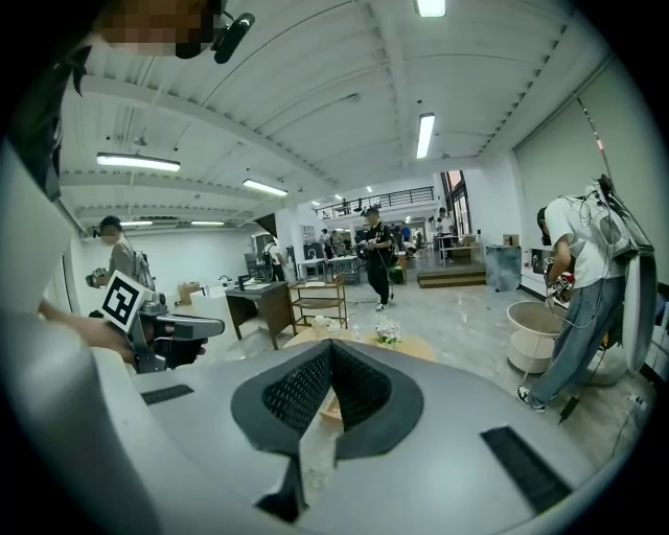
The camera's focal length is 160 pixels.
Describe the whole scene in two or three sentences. A fisheye view shows a large, bright indoor space with a white ceiling, strip lights and a glossy pale floor. Several people are standing around the room, some wearing or holding equipment, among desks, a shelved cart and a large pale round container. In the foreground is a grey device with a dark, textured gripper, and a black-and-white square marker is visible on the left.
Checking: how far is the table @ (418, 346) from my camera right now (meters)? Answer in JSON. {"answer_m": 0.84}
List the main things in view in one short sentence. There are several people, a dark desk, a wooden shelved cart, white flowers, a large round container, ceiling lights, a black-and-white marker and a dark gripper.
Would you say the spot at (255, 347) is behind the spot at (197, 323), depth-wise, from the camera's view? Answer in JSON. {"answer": true}
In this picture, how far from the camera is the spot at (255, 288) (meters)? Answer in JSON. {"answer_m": 1.71}
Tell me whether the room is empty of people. No, several people are in the room.
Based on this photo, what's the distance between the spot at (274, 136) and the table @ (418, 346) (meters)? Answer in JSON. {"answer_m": 2.92}
